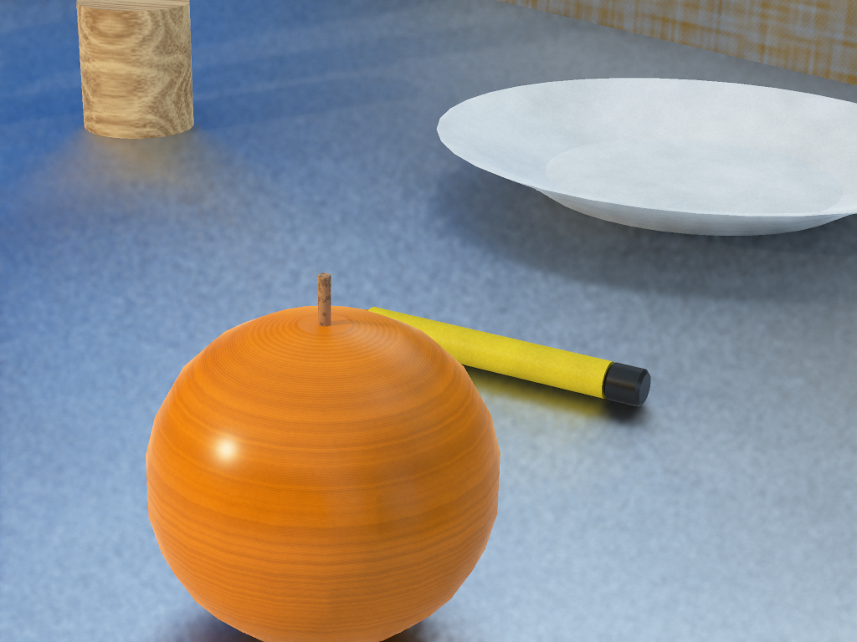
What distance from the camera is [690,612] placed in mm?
314

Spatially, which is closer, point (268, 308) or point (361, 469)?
point (361, 469)

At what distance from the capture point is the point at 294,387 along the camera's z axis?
269 mm

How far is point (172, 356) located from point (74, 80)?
36.8cm

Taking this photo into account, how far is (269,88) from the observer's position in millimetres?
754

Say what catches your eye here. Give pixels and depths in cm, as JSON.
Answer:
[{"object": "pen", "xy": [535, 361], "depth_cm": 41.6}]

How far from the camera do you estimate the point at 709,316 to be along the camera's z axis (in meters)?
0.474

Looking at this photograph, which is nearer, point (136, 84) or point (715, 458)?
point (715, 458)

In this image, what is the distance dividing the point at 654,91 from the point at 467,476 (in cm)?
44.8

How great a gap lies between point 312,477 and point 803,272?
29.9cm

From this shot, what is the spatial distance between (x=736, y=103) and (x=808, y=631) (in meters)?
0.414

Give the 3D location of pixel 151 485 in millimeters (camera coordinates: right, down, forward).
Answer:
(-53, 32, 282)

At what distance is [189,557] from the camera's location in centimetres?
27.4

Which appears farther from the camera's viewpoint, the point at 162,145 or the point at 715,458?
the point at 162,145

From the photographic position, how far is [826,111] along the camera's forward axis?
663 mm

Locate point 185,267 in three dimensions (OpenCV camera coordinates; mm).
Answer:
(-84, -19, 503)

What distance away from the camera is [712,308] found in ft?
1.575

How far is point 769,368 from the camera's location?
0.436 meters
